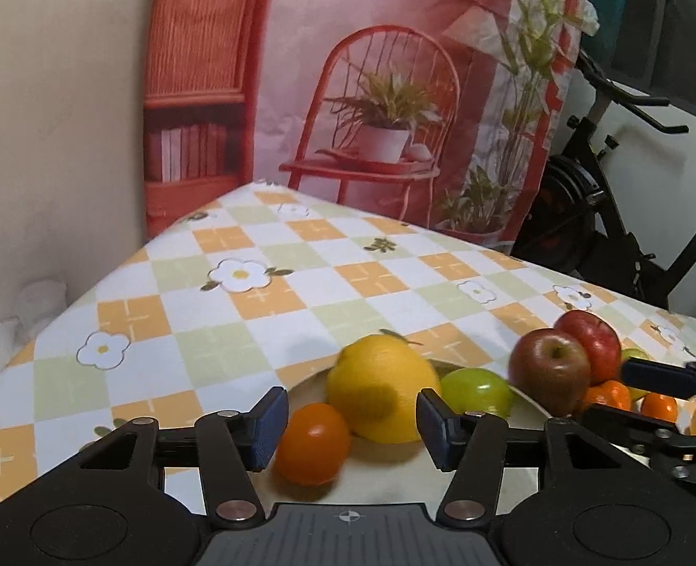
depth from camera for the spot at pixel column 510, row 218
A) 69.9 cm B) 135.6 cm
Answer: B
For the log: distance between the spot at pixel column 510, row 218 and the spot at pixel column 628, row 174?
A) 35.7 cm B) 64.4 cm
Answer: B
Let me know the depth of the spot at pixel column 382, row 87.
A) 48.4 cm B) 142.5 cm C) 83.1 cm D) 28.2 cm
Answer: C
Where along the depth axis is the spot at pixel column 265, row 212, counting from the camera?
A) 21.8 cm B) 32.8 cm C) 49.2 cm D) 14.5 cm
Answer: C
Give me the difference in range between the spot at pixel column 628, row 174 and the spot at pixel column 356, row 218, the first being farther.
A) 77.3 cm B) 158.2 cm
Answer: A
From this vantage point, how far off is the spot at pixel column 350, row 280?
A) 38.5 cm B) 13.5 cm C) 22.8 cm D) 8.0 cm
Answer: A
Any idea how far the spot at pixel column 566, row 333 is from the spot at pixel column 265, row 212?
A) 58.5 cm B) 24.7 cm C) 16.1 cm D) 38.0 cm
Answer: D
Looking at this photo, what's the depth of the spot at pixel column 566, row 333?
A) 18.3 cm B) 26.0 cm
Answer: B
